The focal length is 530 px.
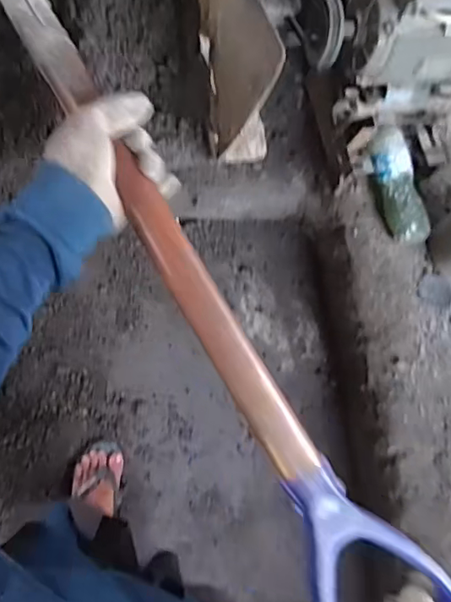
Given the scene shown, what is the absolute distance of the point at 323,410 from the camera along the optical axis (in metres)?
1.416

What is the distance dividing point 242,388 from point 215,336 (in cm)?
4.7

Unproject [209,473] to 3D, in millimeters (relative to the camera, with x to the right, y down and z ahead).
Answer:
(-59, 395, 1311)

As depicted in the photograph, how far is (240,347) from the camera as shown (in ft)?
1.509

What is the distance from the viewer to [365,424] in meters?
1.280

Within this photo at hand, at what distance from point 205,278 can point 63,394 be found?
92.3cm

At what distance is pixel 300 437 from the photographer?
0.461 m

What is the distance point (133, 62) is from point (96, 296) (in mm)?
805

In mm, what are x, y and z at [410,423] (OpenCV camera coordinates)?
(360, 241, 1239)

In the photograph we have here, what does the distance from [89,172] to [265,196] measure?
1.060 metres

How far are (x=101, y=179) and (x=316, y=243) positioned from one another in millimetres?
1047

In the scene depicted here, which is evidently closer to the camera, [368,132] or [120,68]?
[120,68]

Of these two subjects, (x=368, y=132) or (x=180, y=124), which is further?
(x=368, y=132)

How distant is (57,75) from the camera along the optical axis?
1.427ft

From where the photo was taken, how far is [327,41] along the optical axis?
1046mm

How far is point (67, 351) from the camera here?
127.7 centimetres

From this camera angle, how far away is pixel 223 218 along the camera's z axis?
143.8 cm

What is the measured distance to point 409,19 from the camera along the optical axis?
0.999 meters

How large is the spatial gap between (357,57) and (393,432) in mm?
781

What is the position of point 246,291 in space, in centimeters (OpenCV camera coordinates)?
(3.2, -3.7, 141.8)
